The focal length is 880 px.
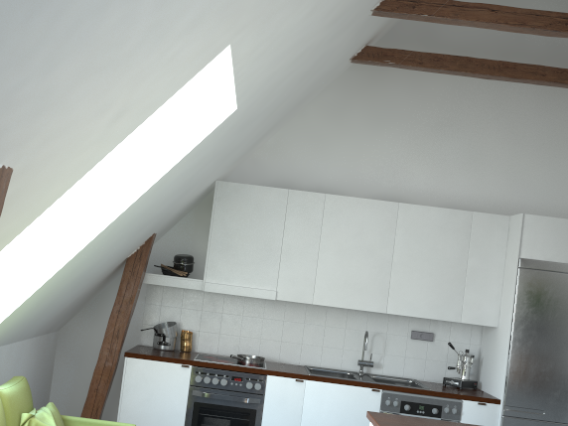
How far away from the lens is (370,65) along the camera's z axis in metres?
7.43

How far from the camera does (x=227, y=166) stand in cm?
703

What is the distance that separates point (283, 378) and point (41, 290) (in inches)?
90.7

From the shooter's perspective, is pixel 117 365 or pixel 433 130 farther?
pixel 433 130

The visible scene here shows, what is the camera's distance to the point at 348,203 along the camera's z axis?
7192 mm

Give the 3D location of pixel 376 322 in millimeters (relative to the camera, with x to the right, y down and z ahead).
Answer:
(793, 937, 7585)

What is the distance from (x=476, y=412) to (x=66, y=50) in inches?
208

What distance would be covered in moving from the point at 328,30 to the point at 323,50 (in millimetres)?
488

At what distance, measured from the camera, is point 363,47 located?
7.31 meters

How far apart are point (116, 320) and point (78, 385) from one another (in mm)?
953

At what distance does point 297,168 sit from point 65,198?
9.59 ft

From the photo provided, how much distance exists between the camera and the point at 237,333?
7540 millimetres

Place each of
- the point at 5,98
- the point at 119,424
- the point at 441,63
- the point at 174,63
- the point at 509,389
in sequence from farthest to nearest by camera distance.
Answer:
the point at 441,63 → the point at 509,389 → the point at 119,424 → the point at 174,63 → the point at 5,98

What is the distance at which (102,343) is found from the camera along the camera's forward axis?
6.89m

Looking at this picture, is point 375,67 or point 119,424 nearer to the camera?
point 119,424

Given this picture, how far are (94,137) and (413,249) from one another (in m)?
4.27

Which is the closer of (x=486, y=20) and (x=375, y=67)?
(x=486, y=20)

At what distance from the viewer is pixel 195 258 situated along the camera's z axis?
7.58 metres

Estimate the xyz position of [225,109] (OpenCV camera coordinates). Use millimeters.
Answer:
(-343, -608, 5187)

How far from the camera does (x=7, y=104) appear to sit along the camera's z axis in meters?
2.38

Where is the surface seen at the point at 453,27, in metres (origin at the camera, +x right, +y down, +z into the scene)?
(1.47, -1.62, 7.80)

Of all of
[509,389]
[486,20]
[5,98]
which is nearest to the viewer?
[5,98]

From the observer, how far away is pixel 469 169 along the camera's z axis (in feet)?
25.3
